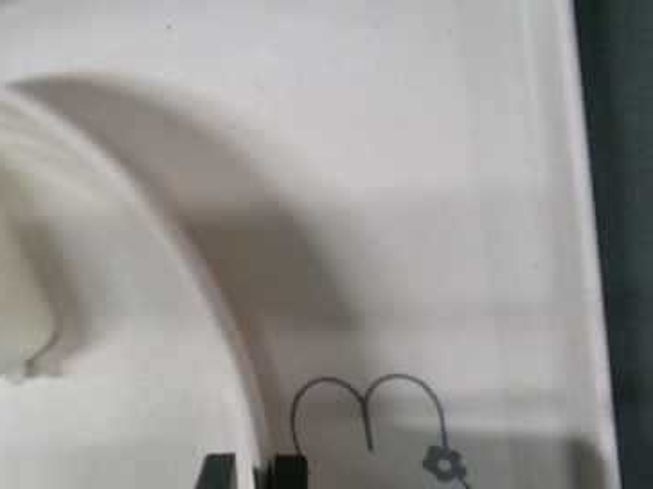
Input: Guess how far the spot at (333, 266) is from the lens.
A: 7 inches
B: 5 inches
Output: A: 7 inches
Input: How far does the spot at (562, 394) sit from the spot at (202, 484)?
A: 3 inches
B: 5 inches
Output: A: 3 inches
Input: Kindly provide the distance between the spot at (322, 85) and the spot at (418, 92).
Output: 1 inch
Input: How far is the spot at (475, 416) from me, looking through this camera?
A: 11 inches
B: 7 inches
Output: B: 7 inches
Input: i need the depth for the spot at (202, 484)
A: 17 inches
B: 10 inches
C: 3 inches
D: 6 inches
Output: D: 6 inches
